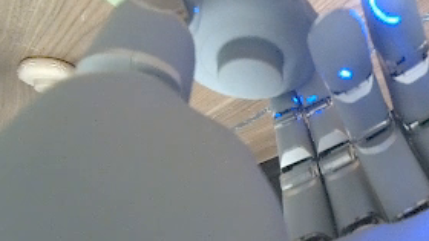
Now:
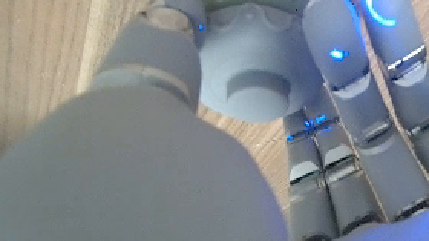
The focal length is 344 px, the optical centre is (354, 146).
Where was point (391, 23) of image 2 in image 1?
moved
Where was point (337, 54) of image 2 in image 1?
moved
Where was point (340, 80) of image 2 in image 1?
moved
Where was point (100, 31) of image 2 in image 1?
out of view
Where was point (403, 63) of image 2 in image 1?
moved
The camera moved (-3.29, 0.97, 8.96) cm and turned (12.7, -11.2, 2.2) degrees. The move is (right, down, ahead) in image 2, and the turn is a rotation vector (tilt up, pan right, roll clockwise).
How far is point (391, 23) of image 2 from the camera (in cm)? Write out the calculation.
In image 1: it moved, so can't triangulate
Depth by eye ≈ 10.0 cm
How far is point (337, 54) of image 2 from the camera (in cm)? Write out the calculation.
In image 1: it moved, so can't triangulate
Depth by eye ≈ 10.1 cm
